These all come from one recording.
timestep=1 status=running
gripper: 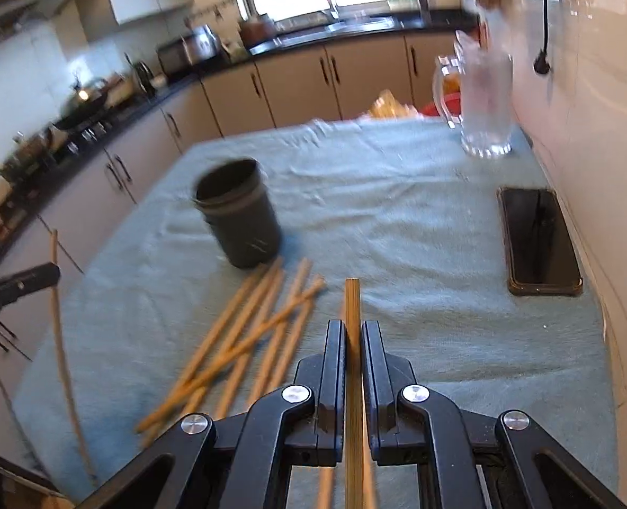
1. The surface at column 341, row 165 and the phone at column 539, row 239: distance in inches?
Roughly 12.1 inches.
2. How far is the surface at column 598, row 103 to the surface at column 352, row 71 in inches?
Roughly 48.3 inches.
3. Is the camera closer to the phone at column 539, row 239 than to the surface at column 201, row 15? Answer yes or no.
Yes.
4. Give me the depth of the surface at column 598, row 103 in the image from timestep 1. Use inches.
Roughly 12.0 inches.
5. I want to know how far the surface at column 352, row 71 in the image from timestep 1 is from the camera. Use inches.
Roughly 52.5 inches.
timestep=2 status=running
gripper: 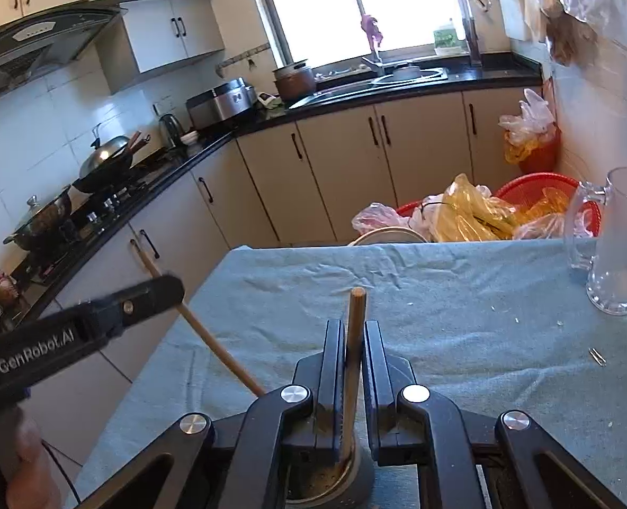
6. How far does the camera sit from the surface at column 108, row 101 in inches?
Roughly 53.6 inches.
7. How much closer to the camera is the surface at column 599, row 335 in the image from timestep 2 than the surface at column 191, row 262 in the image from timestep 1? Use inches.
6.7 inches.
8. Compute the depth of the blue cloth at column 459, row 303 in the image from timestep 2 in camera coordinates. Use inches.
Roughly 14.0 inches.
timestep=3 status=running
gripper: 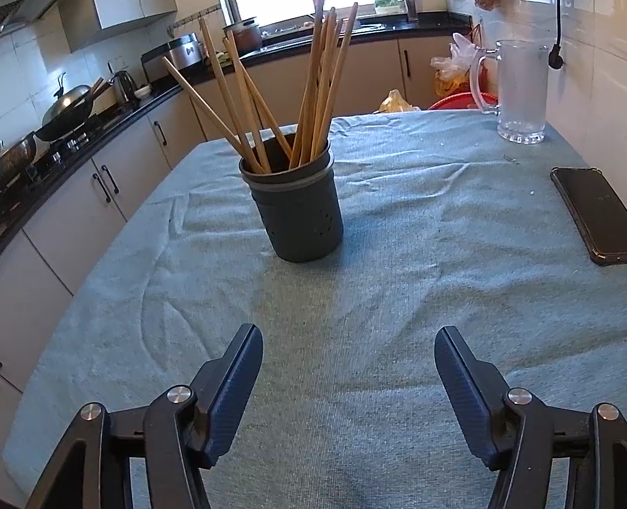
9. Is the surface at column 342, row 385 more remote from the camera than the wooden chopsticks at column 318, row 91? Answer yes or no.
No.
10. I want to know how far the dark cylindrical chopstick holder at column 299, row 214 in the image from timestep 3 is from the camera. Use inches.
Roughly 10.9 inches.
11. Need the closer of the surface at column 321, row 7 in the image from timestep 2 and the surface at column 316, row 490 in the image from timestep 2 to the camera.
The surface at column 316, row 490 in the image from timestep 2.
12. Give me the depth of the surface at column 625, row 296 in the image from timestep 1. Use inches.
Roughly 11.2 inches.
